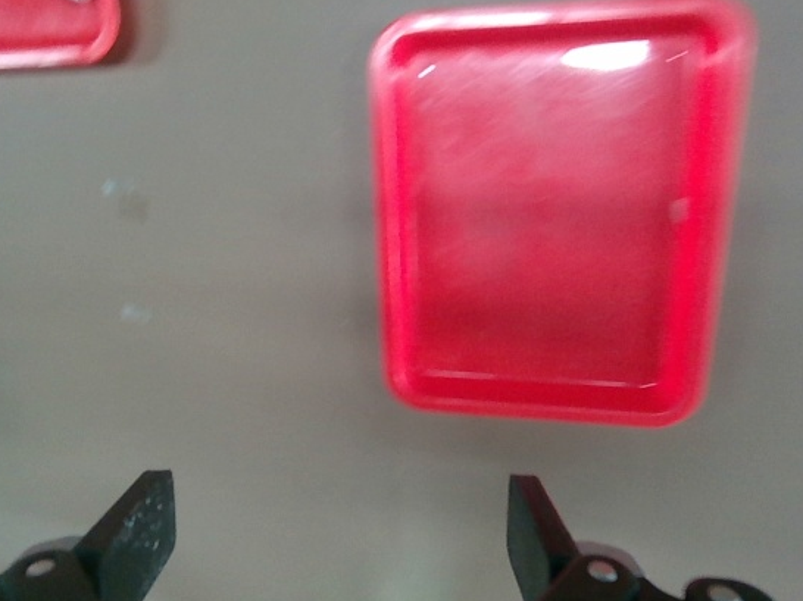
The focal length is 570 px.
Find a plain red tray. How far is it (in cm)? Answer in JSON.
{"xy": [559, 138], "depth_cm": 45.7}
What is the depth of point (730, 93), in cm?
40.1
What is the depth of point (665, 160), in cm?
44.4
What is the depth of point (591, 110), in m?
0.445
